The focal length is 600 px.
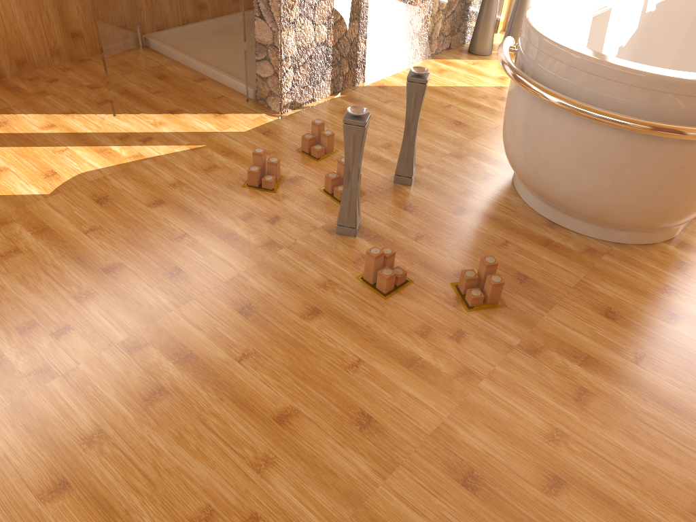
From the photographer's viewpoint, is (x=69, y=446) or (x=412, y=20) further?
(x=412, y=20)

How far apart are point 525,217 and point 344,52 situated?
51.6 inches

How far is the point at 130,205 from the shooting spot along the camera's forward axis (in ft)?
7.46

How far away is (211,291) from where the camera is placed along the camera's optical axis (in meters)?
1.93

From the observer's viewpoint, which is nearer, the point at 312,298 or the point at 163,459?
the point at 163,459

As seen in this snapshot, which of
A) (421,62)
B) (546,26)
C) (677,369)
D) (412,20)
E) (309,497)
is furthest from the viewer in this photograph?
(421,62)

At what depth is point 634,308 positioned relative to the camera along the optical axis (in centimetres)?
200

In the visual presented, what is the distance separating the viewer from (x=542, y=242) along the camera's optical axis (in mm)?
2255

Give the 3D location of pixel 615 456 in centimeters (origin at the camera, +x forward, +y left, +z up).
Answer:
(155, -69, -50)

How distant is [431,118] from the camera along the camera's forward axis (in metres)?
3.02

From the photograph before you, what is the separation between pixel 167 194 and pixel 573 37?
1.76m

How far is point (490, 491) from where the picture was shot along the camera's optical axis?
145 centimetres

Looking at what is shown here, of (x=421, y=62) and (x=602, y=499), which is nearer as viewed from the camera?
(x=602, y=499)

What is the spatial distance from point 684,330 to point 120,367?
1729 millimetres

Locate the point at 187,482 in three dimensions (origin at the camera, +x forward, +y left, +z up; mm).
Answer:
(1418, 378, -522)

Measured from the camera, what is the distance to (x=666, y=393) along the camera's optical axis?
1724 mm

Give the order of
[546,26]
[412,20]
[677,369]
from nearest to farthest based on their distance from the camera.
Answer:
[677,369]
[546,26]
[412,20]

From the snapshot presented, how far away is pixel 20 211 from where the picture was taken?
2204 mm

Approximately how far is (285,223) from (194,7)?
2152mm

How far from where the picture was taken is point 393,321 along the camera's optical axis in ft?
6.17

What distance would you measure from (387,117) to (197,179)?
3.45ft

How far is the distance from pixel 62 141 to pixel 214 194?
31.3 inches

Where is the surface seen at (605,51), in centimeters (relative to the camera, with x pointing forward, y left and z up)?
(281, -120, 98)
